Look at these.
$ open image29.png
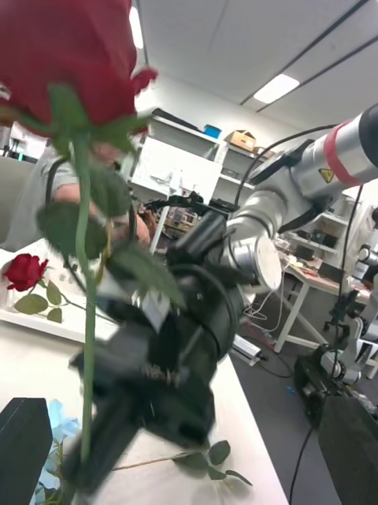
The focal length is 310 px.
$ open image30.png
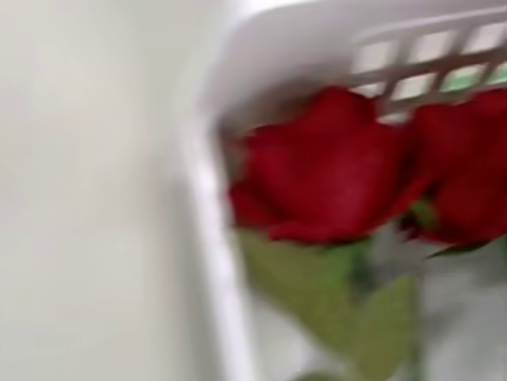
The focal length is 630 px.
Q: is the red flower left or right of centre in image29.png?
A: Left.
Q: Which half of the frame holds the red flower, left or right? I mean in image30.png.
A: Right.
